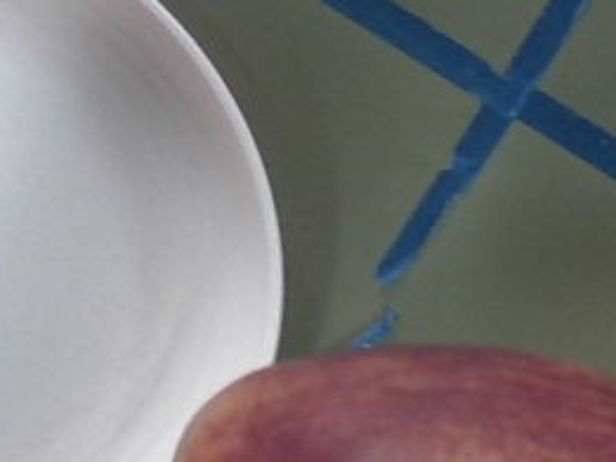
Which sits further from the lens, the surface at (x=208, y=423) or the surface at (x=10, y=453)?
A: the surface at (x=208, y=423)
B: the surface at (x=10, y=453)
B: the surface at (x=10, y=453)
At what distance from the camera does the surface at (x=206, y=163) appear?
A: 23 inches
B: 11 inches
B: 11 inches
In this picture, how far from the camera is the surface at (x=12, y=284)?
A: 12 inches
B: 17 inches
A: 12 inches
I'm wondering how far the surface at (x=461, y=255) is from the surface at (x=208, y=423).
A: 3 inches
B: 7 inches
C: 14 inches
B: 7 inches
distance from camera to the surface at (x=109, y=453)?
A: 7 inches
B: 4 inches
C: 12 inches
D: 2 inches
C: 12 inches
Find the distance between the surface at (x=218, y=373) and the camera.
A: 6 inches
B: 12 inches
C: 21 inches
D: 39 inches
B: 12 inches
